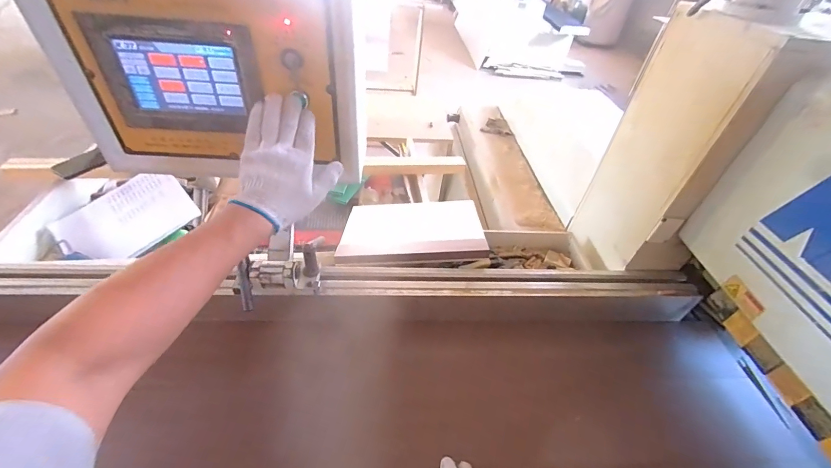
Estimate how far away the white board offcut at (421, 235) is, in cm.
88.5
